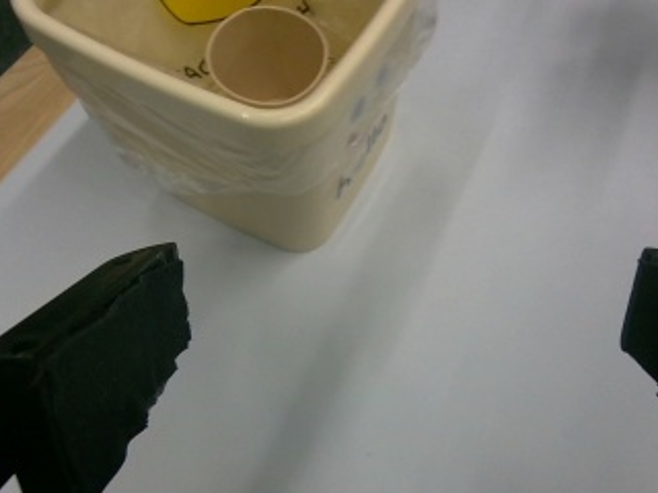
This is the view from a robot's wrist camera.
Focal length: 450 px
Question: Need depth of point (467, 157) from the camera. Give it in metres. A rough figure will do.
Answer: 0.34 m

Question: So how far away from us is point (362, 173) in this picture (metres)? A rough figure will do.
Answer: 0.32 m

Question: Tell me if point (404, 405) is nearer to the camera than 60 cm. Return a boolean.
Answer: True

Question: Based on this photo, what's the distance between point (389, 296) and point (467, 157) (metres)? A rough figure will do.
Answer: 0.13 m

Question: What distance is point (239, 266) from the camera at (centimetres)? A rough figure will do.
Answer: 32 cm

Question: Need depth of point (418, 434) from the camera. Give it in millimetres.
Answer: 266 mm

